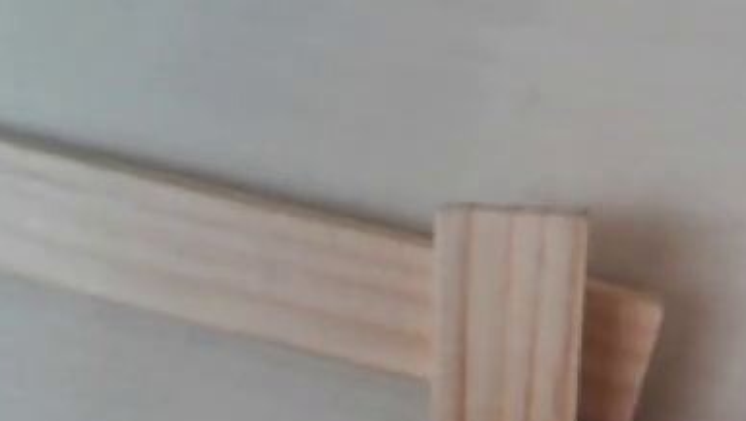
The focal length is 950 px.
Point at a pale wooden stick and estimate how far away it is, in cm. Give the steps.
Location: (227, 260)
Edge pixels: (144, 308), (176, 180)
Apparent span = sqrt((176 - 144)^2 + (308 - 180)^2) = 132 px
Actual span: about 1.7 cm
Depth = focal length * actual span / apparent span = 950 * 1.7 / 132 = 12.2 cm
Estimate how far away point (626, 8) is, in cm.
12.5
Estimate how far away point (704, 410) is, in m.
0.131
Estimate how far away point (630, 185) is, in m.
0.128
